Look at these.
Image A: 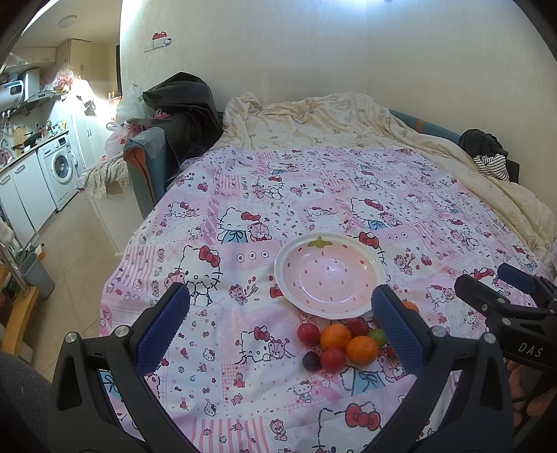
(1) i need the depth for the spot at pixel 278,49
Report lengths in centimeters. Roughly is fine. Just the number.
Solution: 125
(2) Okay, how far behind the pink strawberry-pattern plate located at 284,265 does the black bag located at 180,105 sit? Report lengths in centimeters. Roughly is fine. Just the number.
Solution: 59
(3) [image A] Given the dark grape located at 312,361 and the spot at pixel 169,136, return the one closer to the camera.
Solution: dark grape located at 312,361
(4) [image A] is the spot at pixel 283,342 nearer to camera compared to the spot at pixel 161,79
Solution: Yes.
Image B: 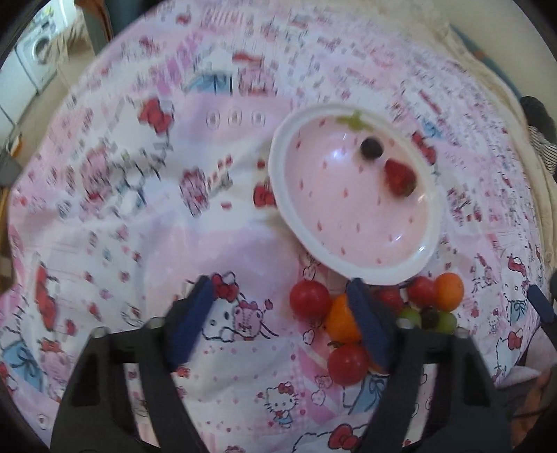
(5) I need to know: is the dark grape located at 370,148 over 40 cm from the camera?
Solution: No.
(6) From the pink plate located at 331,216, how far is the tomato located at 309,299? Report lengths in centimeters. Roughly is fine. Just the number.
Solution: 8
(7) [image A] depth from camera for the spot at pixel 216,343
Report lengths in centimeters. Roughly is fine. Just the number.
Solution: 25
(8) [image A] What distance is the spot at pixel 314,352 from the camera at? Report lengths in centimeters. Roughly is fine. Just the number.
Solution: 24
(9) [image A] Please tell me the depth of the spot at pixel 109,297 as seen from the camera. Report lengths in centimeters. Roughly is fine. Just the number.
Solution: 25
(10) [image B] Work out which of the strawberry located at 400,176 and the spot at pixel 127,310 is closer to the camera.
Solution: spot at pixel 127,310
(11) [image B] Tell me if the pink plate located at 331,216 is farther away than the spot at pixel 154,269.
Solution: Yes.
